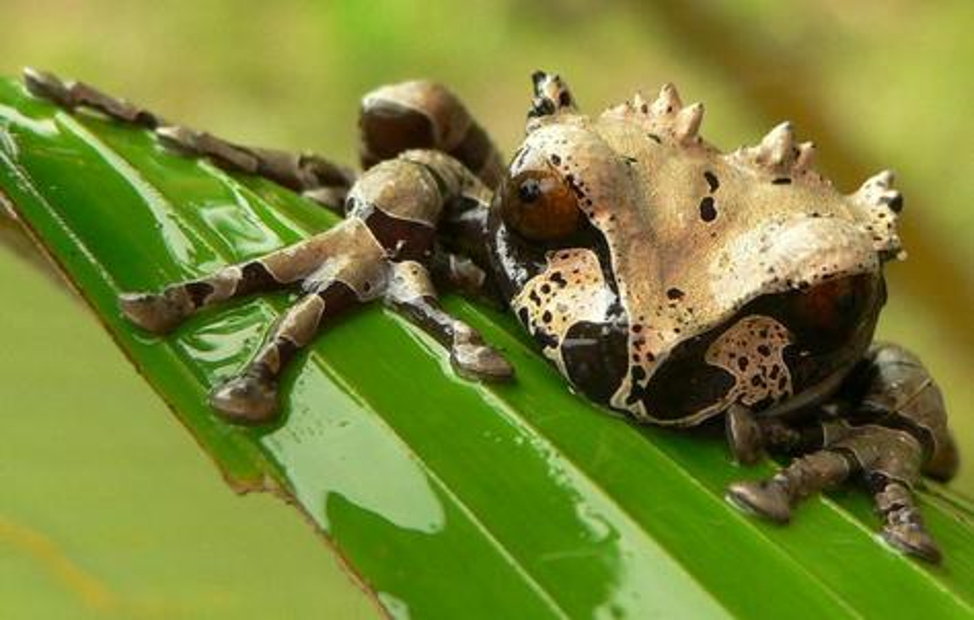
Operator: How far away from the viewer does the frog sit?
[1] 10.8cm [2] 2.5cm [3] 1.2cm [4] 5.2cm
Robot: [1]
